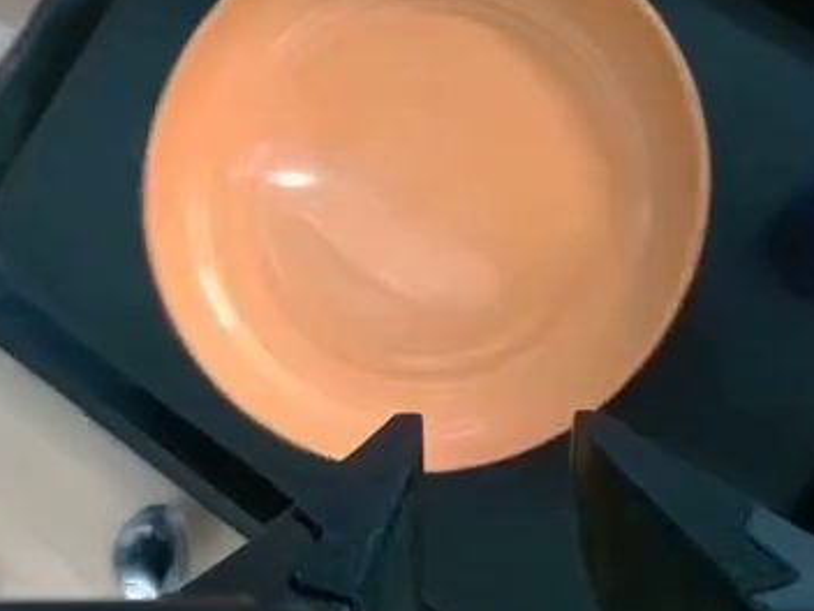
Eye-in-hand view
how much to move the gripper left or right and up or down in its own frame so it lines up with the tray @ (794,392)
The in-plane displacement from the gripper axis to the tray @ (794,392) amounts to 14.9 cm right and 9.4 cm down.
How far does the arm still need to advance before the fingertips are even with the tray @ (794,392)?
The gripper's remaining advance to be level with the tray is 20.4 cm.
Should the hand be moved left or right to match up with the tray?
Compared with the jaws, the tray is off to the right.
